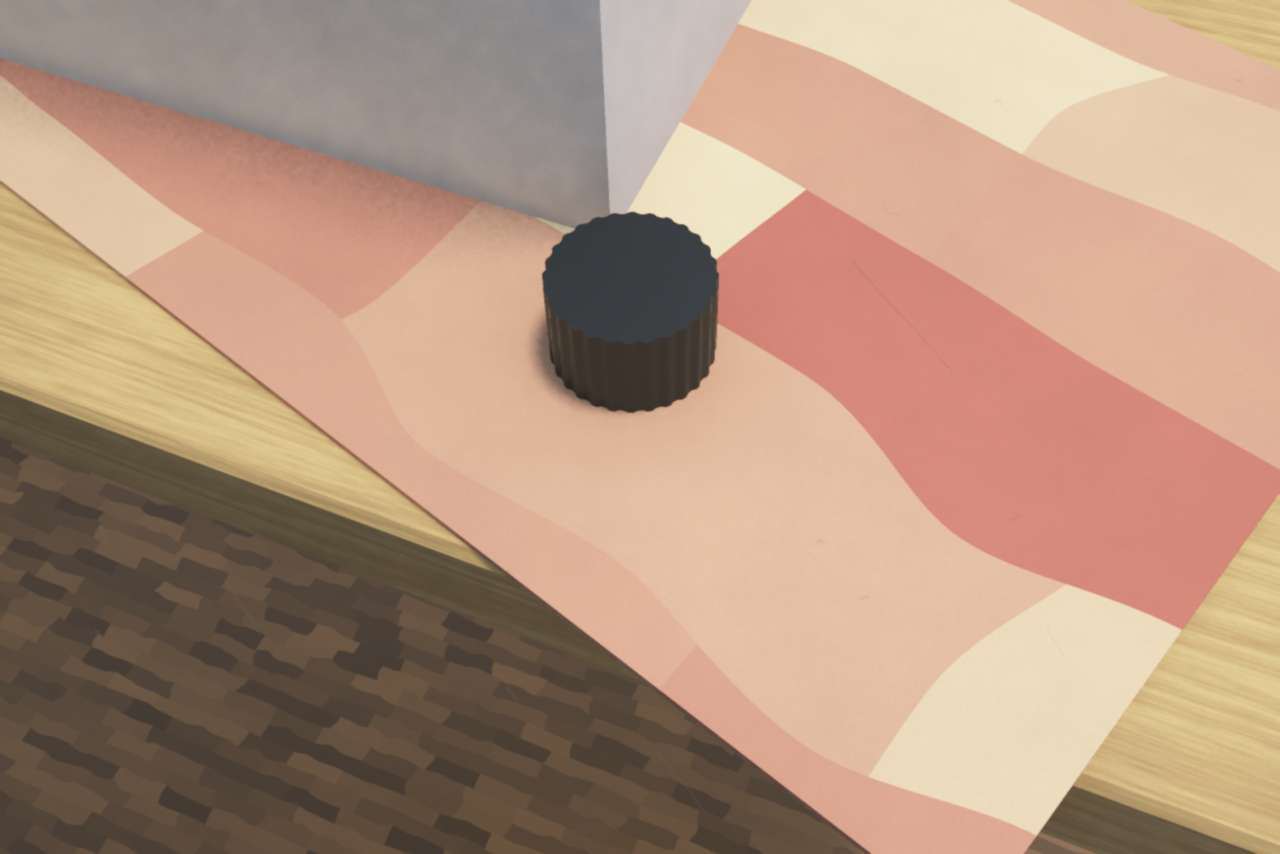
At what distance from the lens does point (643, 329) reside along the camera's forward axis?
28.1 centimetres

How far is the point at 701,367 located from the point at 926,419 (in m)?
0.048

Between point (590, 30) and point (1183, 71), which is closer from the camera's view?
point (590, 30)

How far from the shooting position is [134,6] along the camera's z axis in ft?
1.084

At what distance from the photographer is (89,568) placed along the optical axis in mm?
1229

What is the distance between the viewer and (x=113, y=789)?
1.110 meters

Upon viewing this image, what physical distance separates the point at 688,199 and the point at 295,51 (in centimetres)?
9.5

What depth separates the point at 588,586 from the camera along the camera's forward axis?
0.273 metres

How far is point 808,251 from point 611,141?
0.053 meters

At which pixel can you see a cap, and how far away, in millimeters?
(631, 311), 284 millimeters

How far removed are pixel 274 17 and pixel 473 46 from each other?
0.166ft

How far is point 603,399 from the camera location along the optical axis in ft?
0.971

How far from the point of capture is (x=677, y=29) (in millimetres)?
325

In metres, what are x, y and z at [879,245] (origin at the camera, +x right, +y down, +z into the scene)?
(0.055, -0.041, 0.324)

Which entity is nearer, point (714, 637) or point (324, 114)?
point (714, 637)

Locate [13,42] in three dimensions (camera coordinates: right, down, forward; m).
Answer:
(-0.159, -0.098, 0.361)

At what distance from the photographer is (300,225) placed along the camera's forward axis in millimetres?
331

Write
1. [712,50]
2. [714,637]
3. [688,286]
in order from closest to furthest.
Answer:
[714,637] → [688,286] → [712,50]
